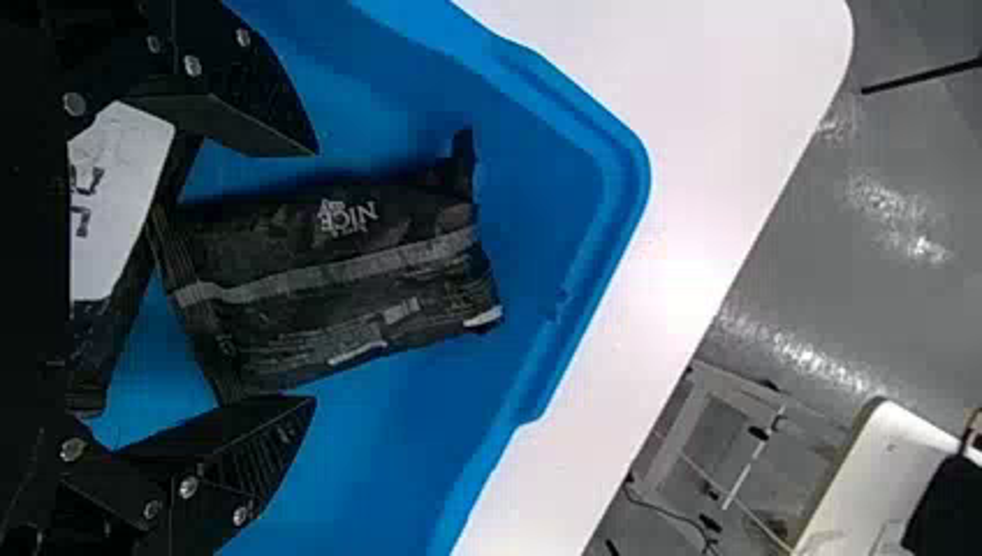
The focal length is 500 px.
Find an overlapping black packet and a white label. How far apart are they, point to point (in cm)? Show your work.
Overlapping black packet: pixel (330, 274), depth: about 18.5 cm
White label: pixel (116, 151), depth: about 14.5 cm
Offset across the image: about 6.1 cm
Depth offset = 18.5 - 14.5 = 4.0 cm
Total distance = sqrt(offset across the image^2 + depth offset^2) = sqrt(6.1^2 + 4.0^2) = 7.3 cm
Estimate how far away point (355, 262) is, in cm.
18.5
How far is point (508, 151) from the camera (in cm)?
21.2
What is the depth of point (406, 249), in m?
0.187
